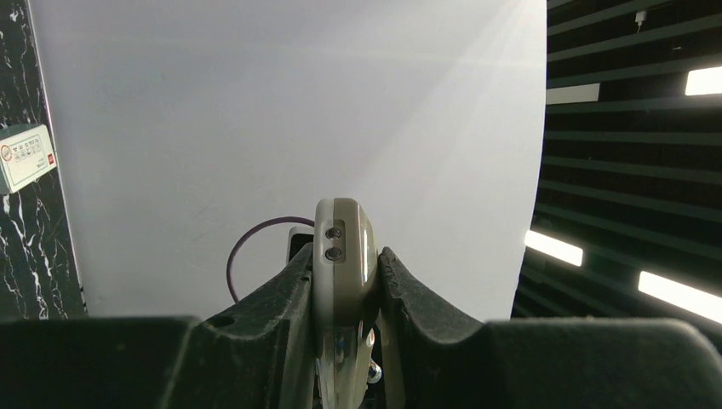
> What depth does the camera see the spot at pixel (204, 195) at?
That's 692 mm.
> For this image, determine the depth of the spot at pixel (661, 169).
1881 mm.
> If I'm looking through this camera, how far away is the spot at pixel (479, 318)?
It's 960 mm away.
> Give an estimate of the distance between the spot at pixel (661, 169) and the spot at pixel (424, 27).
The distance is about 1847 mm.
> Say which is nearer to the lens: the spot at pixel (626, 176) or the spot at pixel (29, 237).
The spot at pixel (29, 237) is nearer.
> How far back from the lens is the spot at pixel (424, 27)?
About 745 mm from the camera.
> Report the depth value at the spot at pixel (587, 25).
Looks like 2159 mm.
